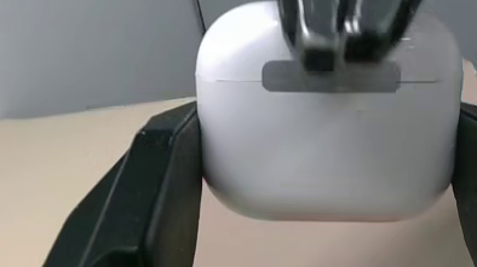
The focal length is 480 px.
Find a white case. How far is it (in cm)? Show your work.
Location: (328, 120)
Edges: (197, 104), (456, 126)
Size in the image = √((456 − 197)² + (126 − 104)²) = 260 px
Actual size ≈ 4.7 cm
Distance = focal length × actual size ÷ size in the image = 480 × 4.7 ÷ 260 = 8.7 cm
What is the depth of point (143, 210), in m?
0.06
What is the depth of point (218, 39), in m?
0.09
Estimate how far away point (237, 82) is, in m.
0.09
